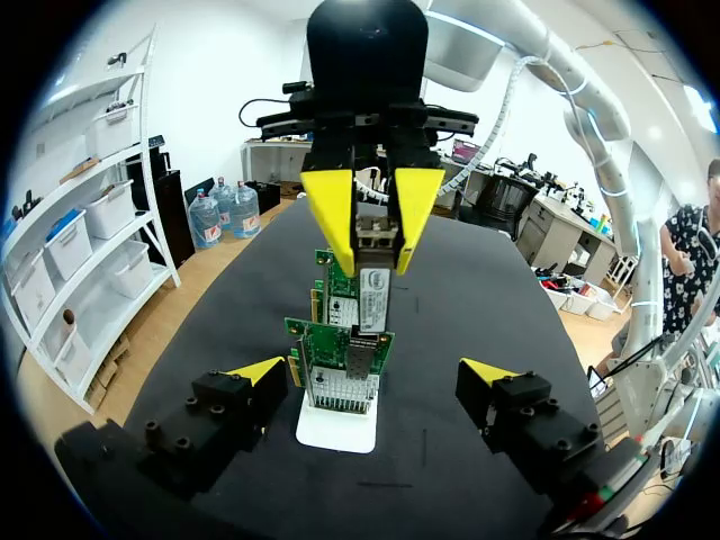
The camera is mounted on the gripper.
Quick one: depth of the surface at x=336, y=351 (inches)? Answer in JSON.
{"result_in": 5.8}

Looking at this photo, is the surface at x=510, y=223 or the surface at x=456, y=415 farther from where the picture was taken? Answer in JSON.
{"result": "surface at x=510, y=223"}

Estimate the distance from the camera to the surface at x=169, y=278. In inches, please. Answer in JSON.
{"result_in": 50.3}

quick check: the surface at x=444, y=430 or the surface at x=204, y=241 closer to cam? Answer in JSON.
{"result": "surface at x=444, y=430"}

Guess how far the surface at x=277, y=366 is from the lens. In inches, please. Answer in JSON.
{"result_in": 3.8}

How far is it from the surface at x=169, y=278 over to the surface at x=277, y=366 (inches)? Answer in JSON.
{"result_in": 73.5}

